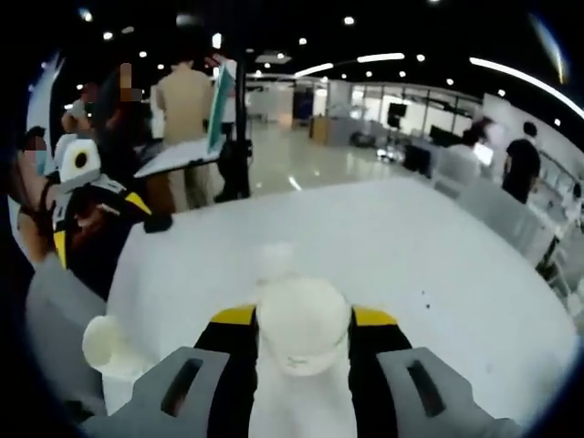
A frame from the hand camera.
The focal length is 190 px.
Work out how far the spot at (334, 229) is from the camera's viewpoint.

about 47.1 centimetres

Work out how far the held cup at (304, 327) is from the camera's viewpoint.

about 9.0 centimetres

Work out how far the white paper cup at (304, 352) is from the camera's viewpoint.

about 7.9 centimetres

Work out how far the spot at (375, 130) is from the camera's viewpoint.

about 466.5 centimetres

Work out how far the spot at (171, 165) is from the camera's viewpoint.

about 42.1 centimetres

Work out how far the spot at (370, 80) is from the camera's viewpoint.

about 442.9 centimetres

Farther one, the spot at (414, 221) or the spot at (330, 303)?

the spot at (414, 221)

